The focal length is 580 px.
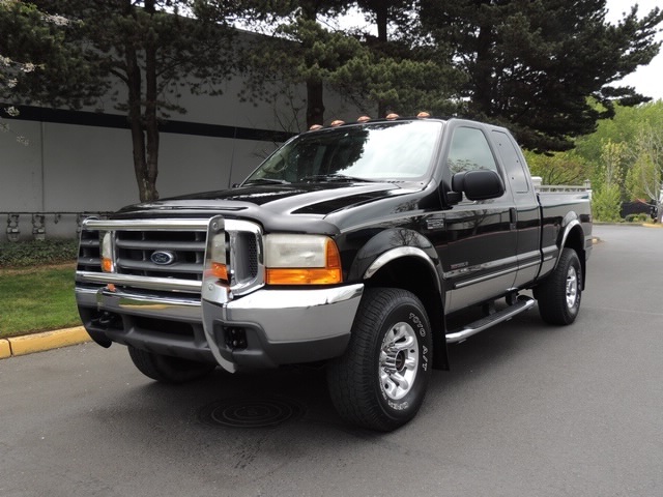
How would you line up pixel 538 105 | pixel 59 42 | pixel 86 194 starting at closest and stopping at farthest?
pixel 59 42, pixel 86 194, pixel 538 105

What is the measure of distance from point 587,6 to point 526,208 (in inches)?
497

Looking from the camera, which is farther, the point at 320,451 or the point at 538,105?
the point at 538,105

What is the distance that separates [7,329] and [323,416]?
3.81m

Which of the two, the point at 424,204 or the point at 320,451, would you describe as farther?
the point at 424,204

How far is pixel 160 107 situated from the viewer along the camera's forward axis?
11961 mm

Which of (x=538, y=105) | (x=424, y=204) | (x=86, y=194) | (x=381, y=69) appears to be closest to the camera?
(x=424, y=204)

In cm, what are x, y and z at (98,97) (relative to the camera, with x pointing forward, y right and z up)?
(1149, -459, 298)

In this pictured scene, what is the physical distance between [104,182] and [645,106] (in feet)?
234

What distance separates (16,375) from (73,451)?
1.94 m

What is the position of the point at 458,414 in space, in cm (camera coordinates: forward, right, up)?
(390, 85, -111)

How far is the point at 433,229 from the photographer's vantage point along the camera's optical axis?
13.1ft

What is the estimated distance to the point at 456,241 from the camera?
13.9 ft

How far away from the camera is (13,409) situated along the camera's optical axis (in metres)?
4.18

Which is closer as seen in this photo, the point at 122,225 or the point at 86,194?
the point at 122,225

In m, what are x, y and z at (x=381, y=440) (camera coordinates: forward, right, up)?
(3.49, 0.30, -1.15)

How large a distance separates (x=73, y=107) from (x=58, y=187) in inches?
91.3

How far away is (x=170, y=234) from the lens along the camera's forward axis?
3391mm

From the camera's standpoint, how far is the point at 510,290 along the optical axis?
209 inches

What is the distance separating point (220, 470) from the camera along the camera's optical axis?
10.3 ft

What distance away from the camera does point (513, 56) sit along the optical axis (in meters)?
14.6

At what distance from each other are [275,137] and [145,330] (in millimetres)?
12685

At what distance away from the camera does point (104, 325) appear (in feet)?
12.1
